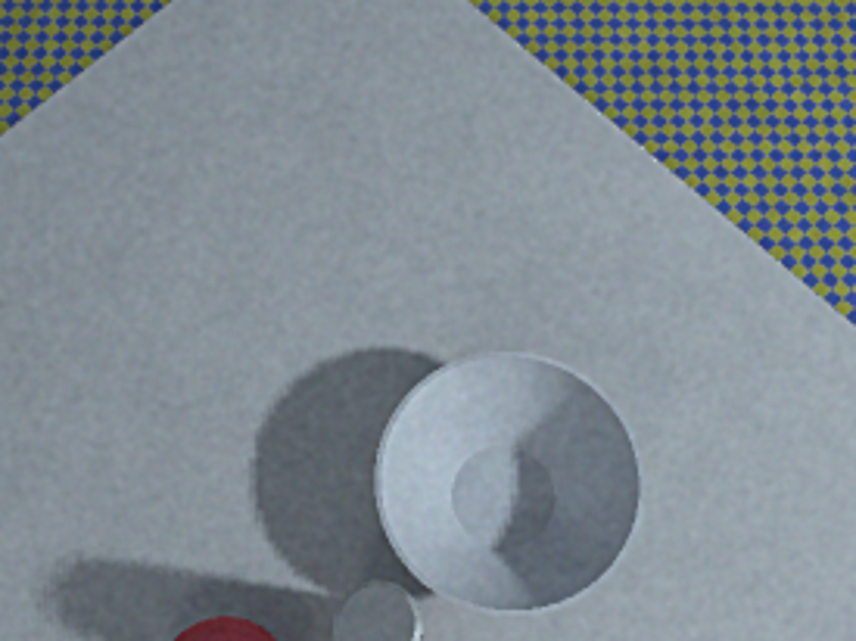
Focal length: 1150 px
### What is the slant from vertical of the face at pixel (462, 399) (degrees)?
41°

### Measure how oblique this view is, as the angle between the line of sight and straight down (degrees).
20°

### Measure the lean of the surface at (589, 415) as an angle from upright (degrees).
38°

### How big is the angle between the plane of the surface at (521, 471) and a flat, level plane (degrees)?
1°

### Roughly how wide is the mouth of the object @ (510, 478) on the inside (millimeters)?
176 mm

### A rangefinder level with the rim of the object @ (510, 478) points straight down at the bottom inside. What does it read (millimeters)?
58 mm

